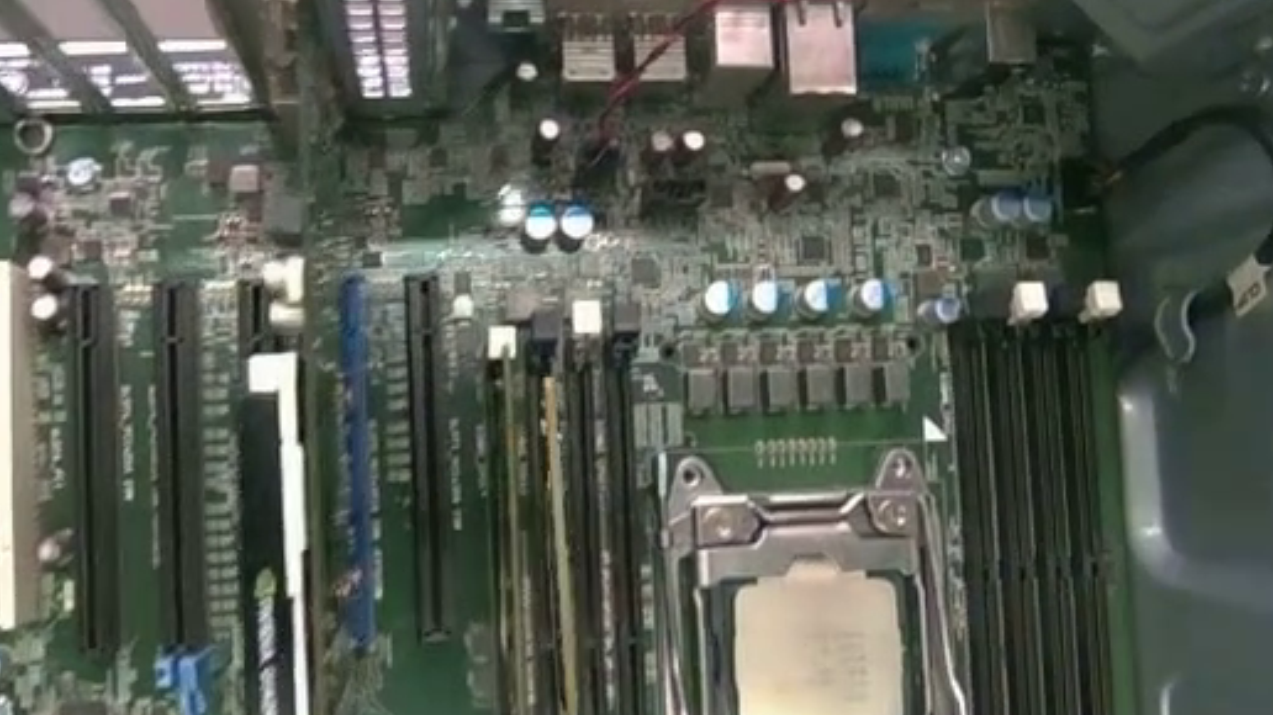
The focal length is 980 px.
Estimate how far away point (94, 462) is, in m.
0.237
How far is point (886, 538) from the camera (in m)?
0.251
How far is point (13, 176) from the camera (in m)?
0.243
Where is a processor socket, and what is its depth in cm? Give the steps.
Location: (812, 698)
Edges: (659, 645), (950, 639)
Apparent size = sqrt((950 - 659)^2 + (645 - 639)^2) = 291 px
True size: about 7.6 cm
Depth = focal length * true size / apparent size = 980 * 7.6 / 291 = 25.6 cm
